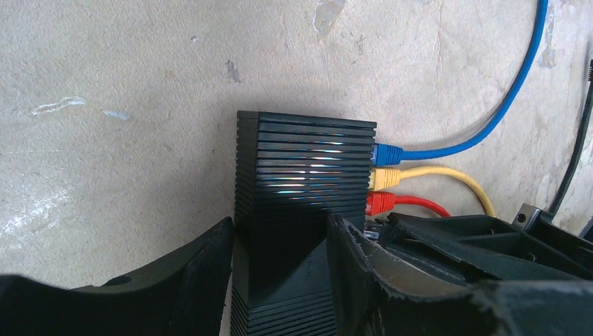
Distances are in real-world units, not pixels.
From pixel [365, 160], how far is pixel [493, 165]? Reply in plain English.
About 17.5 cm, straight-line.
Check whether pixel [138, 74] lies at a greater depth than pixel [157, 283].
Yes.
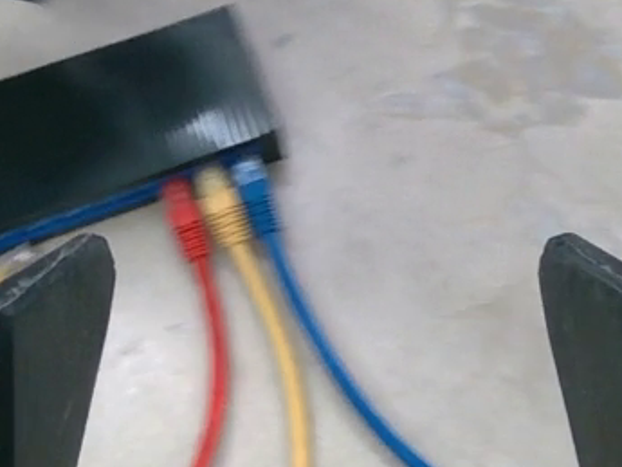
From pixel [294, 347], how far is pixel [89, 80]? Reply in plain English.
About 13.7 cm, straight-line.
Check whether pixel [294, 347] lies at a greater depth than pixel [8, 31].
No.
